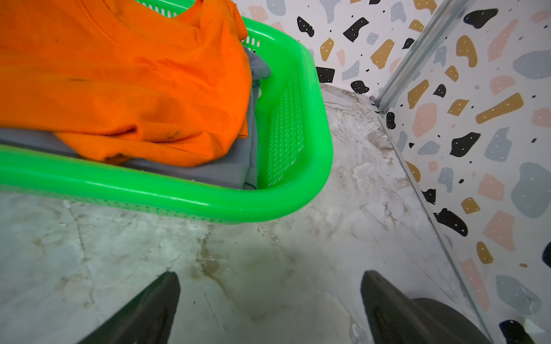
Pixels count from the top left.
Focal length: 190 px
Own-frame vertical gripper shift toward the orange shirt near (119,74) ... Up
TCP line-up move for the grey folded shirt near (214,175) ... 4.2 cm to the left, 2.4 cm up
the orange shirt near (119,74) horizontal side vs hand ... Left
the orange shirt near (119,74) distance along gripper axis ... 11.8 cm
